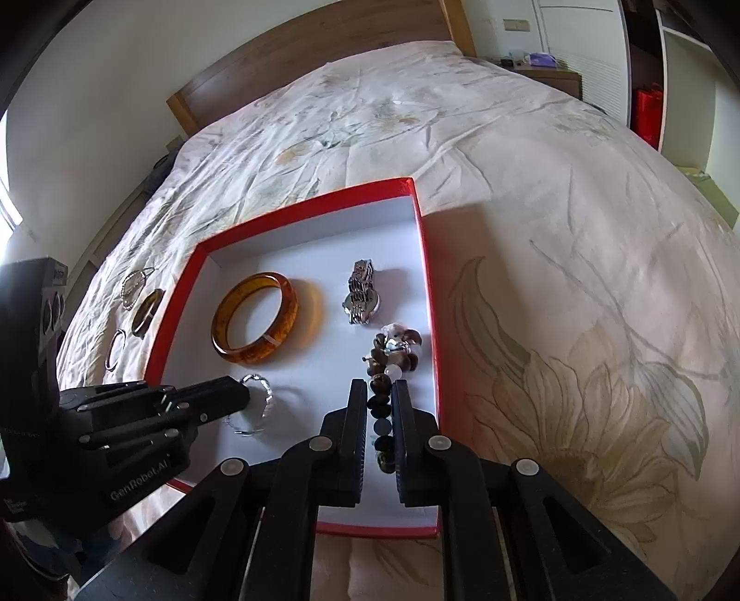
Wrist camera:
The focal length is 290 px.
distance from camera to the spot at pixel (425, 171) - 23.0 centimetres.
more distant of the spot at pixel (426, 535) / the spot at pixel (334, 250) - The spot at pixel (334, 250).
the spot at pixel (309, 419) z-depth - 15.0 centimetres.
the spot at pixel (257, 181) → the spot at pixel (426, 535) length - 46.9 centimetres.
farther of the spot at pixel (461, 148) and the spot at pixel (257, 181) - The spot at pixel (257, 181).
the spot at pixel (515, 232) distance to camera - 16.4 centimetres.
